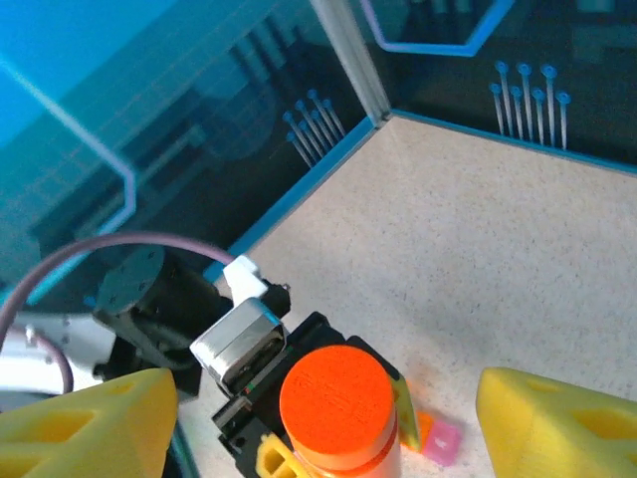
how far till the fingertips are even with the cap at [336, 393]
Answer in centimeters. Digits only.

5.3

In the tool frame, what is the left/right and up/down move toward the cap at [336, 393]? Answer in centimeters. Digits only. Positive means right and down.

0.6, 5.9

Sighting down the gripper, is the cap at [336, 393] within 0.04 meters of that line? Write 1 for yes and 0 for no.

0

